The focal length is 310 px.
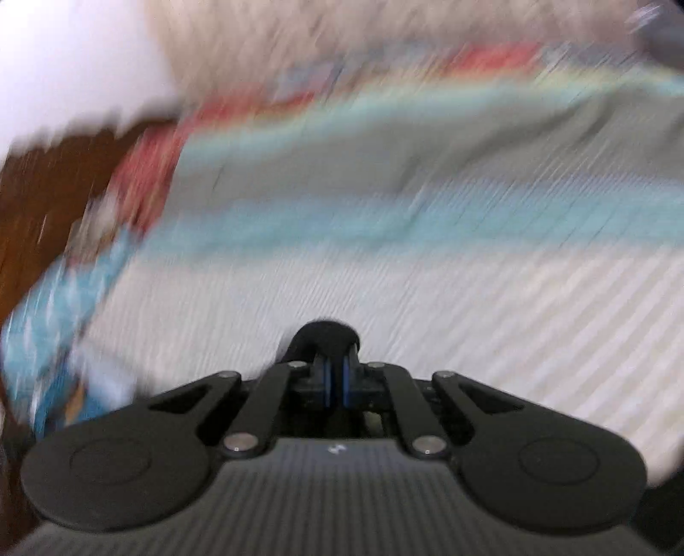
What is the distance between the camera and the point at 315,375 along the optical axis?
0.103 meters

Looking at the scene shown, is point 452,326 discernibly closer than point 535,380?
No

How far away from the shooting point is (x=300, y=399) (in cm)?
9.2

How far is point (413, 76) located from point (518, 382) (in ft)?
1.621

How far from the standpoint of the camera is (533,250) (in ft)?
0.595

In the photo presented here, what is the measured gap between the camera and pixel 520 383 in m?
0.119

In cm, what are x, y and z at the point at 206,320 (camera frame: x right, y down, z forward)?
(-11.3, 4.1, 26.6)

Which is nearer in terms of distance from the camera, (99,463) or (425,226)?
(99,463)

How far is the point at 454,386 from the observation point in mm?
80

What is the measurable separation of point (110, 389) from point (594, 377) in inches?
14.14

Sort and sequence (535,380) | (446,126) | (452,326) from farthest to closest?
(446,126) → (452,326) → (535,380)

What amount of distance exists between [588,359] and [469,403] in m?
0.095

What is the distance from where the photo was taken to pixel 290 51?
107.5cm

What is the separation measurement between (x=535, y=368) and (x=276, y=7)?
142.1 cm

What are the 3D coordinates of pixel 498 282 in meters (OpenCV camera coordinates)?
(0.097, 0.004, 0.172)

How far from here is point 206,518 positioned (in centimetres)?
3.5

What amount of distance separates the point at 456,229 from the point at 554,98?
24.8cm

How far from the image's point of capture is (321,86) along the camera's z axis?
1.915 ft

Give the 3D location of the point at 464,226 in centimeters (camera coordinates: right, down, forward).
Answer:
(10.0, -3.8, 23.1)

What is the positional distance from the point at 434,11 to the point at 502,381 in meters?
1.172

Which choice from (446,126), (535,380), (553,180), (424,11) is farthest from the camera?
(424,11)

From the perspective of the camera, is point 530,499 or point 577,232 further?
point 577,232

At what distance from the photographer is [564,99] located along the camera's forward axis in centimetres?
26.2
